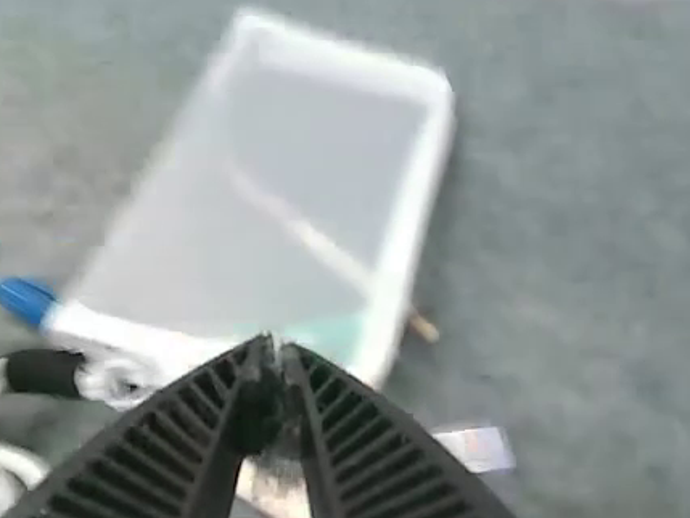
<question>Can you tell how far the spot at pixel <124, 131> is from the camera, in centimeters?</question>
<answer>~38 cm</answer>
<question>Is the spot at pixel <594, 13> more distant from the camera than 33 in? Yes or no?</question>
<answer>No</answer>
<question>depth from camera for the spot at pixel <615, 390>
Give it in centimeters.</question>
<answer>~28 cm</answer>
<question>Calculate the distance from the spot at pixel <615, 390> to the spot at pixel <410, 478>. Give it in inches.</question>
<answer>~8 in</answer>
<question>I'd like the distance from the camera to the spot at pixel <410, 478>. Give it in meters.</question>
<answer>~0.10 m</answer>
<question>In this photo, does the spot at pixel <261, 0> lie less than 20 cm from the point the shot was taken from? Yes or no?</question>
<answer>No</answer>
